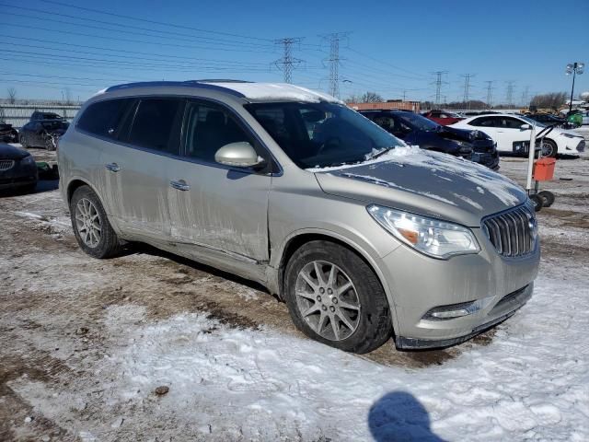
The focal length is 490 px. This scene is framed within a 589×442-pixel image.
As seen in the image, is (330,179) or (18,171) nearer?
(330,179)

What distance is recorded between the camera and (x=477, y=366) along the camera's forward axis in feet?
10.4

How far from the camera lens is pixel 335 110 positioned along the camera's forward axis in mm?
4605

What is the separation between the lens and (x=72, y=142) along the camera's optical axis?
17.9 feet

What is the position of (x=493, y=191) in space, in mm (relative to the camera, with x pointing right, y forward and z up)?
(1416, 3455, 213)

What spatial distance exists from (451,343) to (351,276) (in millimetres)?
775

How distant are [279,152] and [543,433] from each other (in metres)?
2.40

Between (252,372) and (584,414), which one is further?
(252,372)

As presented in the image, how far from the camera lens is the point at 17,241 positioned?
634cm

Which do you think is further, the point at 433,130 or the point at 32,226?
the point at 433,130

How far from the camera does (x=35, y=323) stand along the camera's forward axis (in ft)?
12.8

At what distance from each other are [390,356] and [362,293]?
56cm

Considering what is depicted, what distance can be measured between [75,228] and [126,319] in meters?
2.23

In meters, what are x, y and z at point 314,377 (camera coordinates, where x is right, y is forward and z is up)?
(0.12, 3.06, -0.98)

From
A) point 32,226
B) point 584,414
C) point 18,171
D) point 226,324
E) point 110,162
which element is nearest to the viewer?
point 584,414

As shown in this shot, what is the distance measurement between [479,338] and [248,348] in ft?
5.53

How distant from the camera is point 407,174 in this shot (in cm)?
351

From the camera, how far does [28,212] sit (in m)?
8.23

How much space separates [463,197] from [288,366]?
160cm

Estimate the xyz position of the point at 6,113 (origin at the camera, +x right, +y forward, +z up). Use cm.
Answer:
(-2459, 4156, 917)

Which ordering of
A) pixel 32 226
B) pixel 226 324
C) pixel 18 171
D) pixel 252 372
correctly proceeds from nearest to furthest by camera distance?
pixel 252 372
pixel 226 324
pixel 32 226
pixel 18 171

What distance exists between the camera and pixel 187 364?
3230mm

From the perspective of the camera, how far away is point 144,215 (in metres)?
4.57
